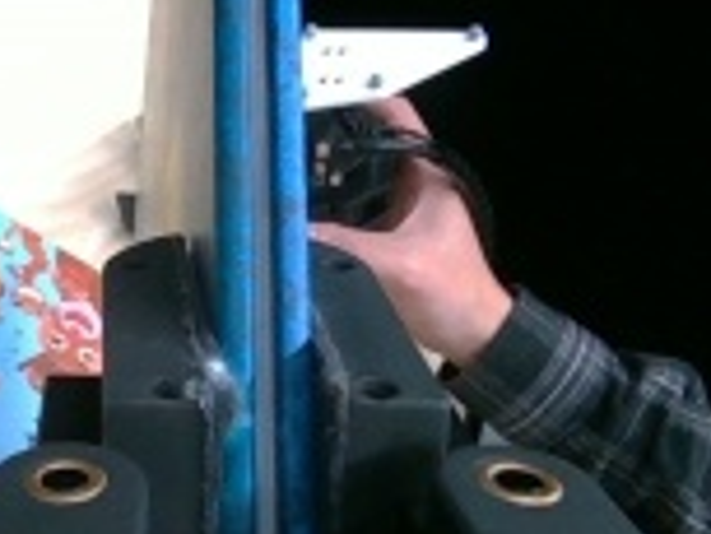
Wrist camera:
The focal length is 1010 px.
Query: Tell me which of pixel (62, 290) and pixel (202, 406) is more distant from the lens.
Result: Pixel (62, 290)
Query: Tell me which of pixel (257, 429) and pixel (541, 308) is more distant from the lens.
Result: Pixel (541, 308)
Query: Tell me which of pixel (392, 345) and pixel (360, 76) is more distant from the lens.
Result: Pixel (360, 76)
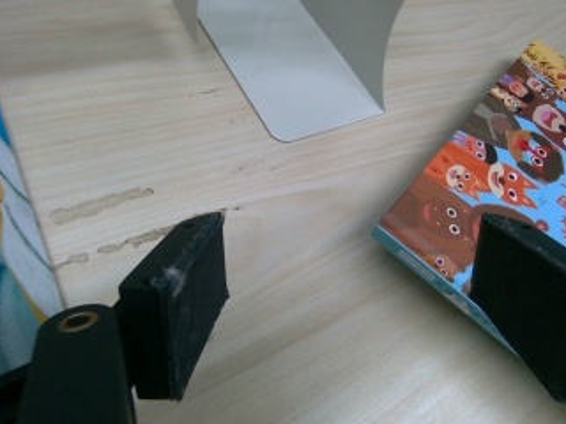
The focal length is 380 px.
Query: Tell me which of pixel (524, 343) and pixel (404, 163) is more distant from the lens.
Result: Pixel (404, 163)
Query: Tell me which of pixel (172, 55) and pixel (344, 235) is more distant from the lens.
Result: Pixel (172, 55)
